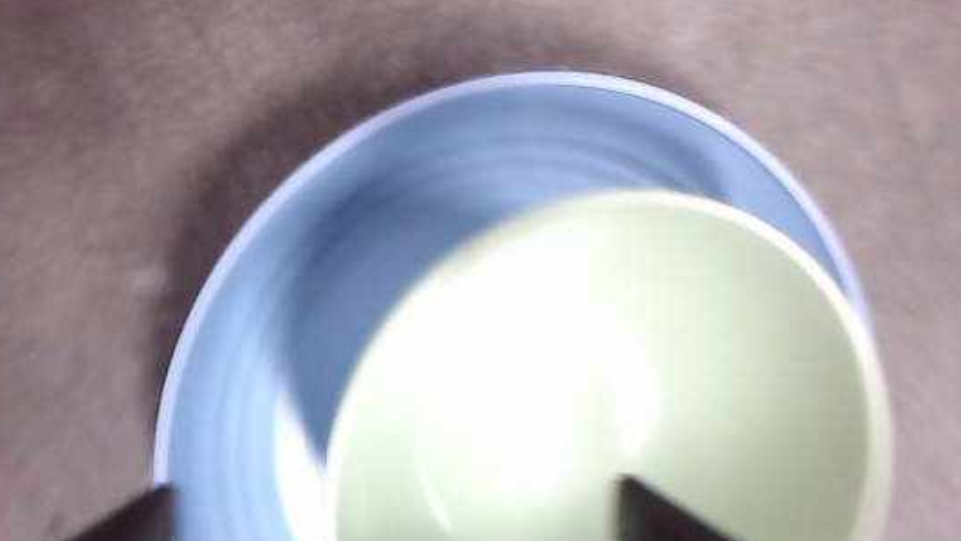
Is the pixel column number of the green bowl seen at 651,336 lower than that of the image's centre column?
no
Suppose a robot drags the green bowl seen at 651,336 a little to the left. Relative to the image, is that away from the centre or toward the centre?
toward the centre
